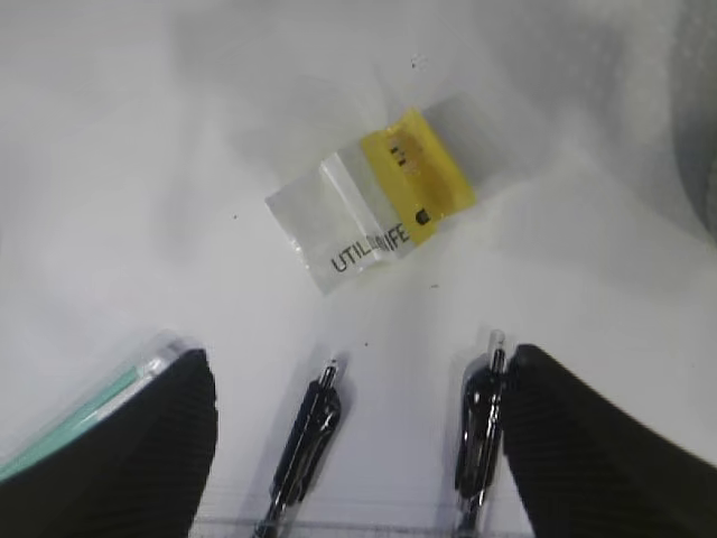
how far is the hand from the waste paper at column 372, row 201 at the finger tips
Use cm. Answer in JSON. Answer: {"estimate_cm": 6.6}
